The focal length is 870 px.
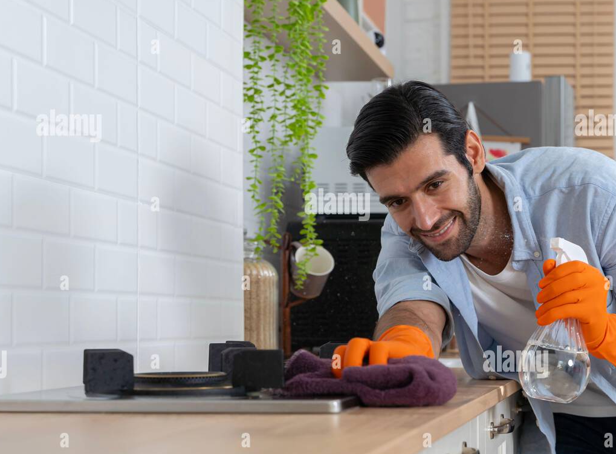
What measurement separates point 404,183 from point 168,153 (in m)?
0.46

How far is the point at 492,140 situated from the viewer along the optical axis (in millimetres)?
3710

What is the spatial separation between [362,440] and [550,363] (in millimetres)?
563

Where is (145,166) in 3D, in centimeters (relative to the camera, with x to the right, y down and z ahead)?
(-29, -11, 156)

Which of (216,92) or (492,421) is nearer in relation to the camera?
(492,421)

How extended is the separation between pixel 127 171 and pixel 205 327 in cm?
43

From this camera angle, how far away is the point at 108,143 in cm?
144

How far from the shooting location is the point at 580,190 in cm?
148

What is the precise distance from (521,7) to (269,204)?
273cm

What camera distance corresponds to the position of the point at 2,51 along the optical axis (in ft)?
3.88

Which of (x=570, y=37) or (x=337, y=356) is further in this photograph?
(x=570, y=37)

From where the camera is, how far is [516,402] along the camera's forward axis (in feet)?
4.86

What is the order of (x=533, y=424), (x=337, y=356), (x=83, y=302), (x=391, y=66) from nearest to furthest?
(x=337, y=356) → (x=83, y=302) → (x=533, y=424) → (x=391, y=66)

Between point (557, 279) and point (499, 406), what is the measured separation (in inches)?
8.1

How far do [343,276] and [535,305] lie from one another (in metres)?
1.12

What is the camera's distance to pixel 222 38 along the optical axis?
1.91 meters

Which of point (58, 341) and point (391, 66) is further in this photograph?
point (391, 66)

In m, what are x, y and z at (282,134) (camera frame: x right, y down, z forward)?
(-0.08, -0.29, 2.79)

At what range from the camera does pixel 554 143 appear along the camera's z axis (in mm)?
3978

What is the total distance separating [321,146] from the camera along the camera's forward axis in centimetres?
296

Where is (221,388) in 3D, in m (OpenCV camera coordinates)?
(-0.10, 0.19, 1.04)

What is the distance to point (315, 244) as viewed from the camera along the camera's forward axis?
2.44 metres

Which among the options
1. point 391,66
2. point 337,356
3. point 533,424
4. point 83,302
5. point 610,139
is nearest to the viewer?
point 337,356
